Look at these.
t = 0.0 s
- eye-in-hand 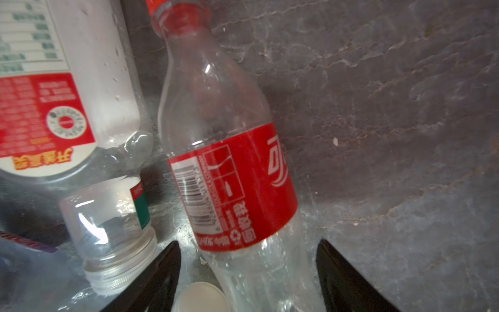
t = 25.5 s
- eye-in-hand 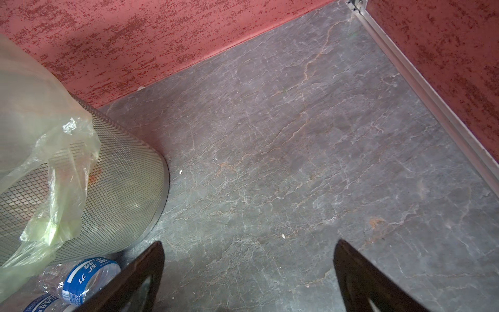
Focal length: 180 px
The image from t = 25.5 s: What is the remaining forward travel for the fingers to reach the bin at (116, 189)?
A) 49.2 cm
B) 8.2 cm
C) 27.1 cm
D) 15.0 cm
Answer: D
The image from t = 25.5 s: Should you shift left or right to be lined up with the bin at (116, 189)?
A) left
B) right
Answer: A
